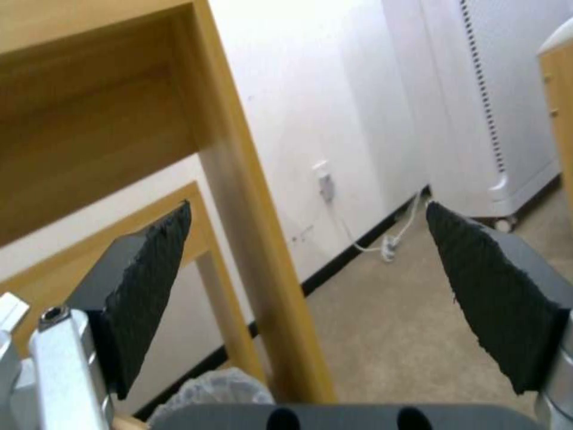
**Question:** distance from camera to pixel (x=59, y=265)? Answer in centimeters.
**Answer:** It's 41.0 cm away.

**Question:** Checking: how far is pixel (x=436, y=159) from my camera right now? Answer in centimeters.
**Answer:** 107.7 cm or so.

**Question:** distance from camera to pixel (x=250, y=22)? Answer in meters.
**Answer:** It's 1.302 m away.

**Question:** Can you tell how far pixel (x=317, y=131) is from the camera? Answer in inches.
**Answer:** About 56.4 in.

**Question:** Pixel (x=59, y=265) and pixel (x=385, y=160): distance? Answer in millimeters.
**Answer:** The distance is about 1515 mm.

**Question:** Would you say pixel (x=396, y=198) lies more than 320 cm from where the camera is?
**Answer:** Nope.

